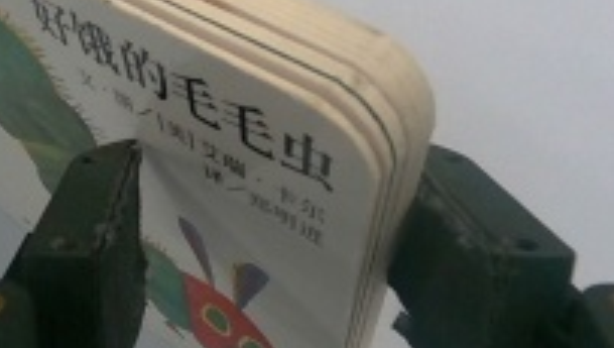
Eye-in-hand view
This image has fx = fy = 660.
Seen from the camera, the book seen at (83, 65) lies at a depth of 90 mm.
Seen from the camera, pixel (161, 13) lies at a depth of 75 mm.
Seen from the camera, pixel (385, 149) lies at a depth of 71 mm.
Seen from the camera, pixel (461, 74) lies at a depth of 256 mm.
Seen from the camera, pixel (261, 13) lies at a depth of 74 mm.
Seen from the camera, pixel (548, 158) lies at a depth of 232 mm.
